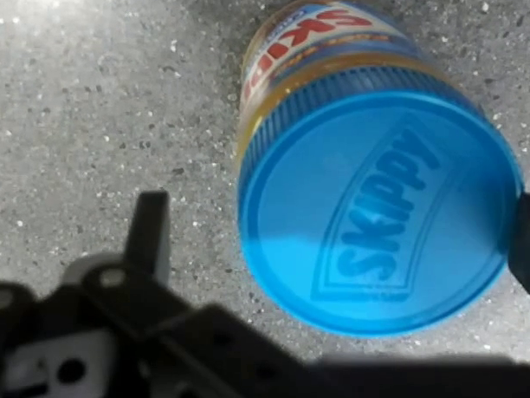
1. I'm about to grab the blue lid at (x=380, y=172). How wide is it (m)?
0.069 m
